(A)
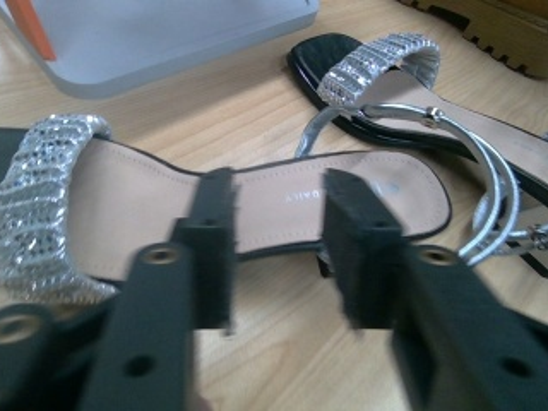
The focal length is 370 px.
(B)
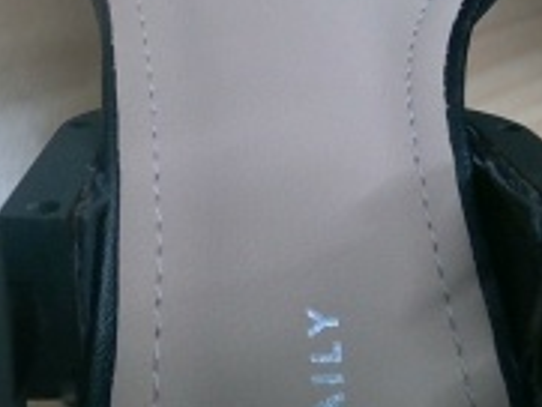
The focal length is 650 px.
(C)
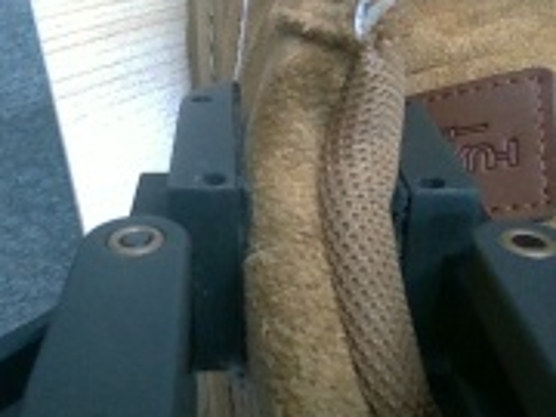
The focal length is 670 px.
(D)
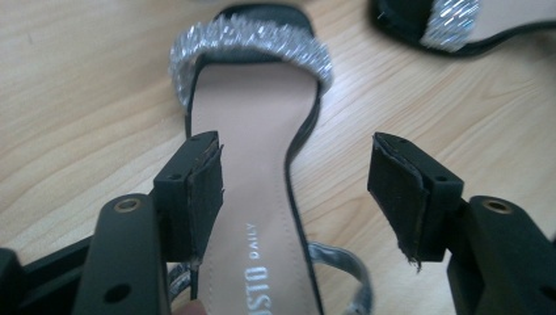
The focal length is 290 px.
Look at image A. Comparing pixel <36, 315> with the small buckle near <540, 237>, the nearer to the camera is pixel <36, 315>.
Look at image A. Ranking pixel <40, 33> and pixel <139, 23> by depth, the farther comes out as pixel <139, 23>.
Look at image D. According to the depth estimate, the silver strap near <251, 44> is 15 cm from the camera.
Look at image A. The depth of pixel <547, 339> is 7 cm.
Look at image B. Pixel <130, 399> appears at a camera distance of 8 cm.
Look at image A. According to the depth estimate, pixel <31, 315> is 6 cm from the camera.
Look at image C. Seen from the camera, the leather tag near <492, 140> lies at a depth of 10 cm.
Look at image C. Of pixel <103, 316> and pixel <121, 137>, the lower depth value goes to pixel <103, 316>.
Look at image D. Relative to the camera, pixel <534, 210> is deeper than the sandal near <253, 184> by 6 cm.
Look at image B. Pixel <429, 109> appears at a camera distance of 9 cm.
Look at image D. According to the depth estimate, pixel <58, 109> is 17 cm from the camera.
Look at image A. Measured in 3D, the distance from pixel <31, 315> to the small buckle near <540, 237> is 23 cm.
